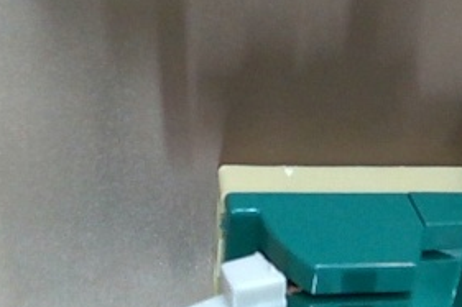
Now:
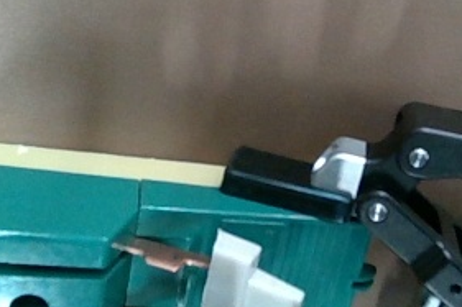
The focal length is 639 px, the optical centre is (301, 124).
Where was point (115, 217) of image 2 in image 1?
[408, 239]
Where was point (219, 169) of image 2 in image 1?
out of view
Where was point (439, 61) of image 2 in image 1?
out of view
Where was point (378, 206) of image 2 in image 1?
out of view
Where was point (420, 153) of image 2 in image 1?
out of view
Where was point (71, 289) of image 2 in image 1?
out of view
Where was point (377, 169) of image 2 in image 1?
out of view
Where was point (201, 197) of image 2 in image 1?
out of view
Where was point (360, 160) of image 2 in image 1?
out of view
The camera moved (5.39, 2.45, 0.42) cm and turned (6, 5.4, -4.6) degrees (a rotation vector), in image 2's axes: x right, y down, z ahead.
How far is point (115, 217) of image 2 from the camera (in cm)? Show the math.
Match in image 1: (408, 239)
Lens distortion: small
Without the rotation = (408, 239) rotated by (-6, -5.4, 4.6) degrees = (336, 314)
Shift in x = 336 - 115 = 221 px
Pixels from centre = 336 - 301 = 35 px
Depth = (focal length * move right - pixels from centre * move ahead) / shift = (639 * 5.39 - 35 * 0.42) / 221 = (3444.21 - 14.7) / 221 = 3429.51 / 221 = 15.5 cm
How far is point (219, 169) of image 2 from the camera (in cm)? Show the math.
Match in image 1: out of view, so can't triangulate
Depth by eye ≈ 18.9 cm
